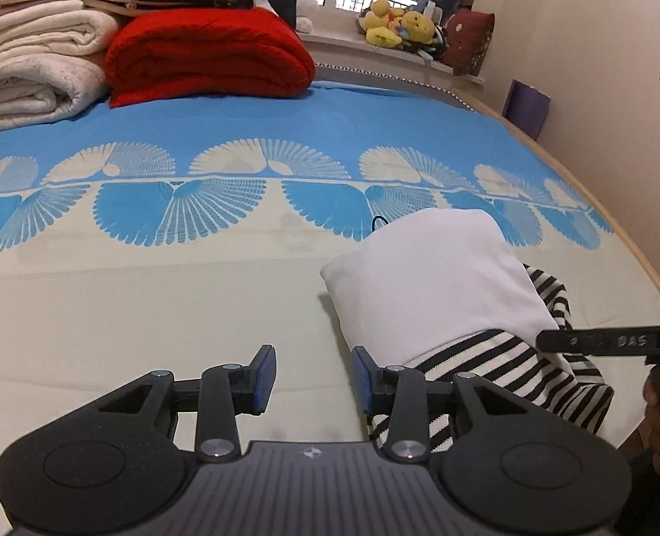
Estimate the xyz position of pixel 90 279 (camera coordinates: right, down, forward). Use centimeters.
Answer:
(-28.4, 1.3, 30.9)

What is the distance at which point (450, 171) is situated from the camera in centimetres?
67.9

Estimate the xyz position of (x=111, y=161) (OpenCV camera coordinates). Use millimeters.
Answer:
(-408, -204, 485)

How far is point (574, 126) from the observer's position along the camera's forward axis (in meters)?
1.066

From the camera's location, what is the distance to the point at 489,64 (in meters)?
1.274

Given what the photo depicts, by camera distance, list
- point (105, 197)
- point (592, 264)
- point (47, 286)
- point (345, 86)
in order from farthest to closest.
point (345, 86), point (592, 264), point (105, 197), point (47, 286)

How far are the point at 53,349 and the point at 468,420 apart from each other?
36.8 cm

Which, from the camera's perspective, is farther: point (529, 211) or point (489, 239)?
point (529, 211)

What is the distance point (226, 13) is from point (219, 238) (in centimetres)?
70.7

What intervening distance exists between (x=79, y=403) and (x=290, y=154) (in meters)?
0.533

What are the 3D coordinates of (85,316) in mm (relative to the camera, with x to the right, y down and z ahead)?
(-266, 51, 277)

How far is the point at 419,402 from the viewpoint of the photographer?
0.257 ft

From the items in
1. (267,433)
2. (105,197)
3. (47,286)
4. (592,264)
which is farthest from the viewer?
(592,264)

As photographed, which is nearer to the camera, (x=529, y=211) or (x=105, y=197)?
(x=105, y=197)

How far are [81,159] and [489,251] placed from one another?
0.700m

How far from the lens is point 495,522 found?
0.116 feet

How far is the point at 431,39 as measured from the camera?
4.147 ft

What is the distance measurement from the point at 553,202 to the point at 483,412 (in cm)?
89.9

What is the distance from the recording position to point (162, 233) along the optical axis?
1.266 ft

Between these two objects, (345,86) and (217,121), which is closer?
(217,121)

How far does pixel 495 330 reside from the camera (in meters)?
0.239

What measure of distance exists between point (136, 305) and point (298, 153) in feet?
1.383

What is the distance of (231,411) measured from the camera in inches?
2.85
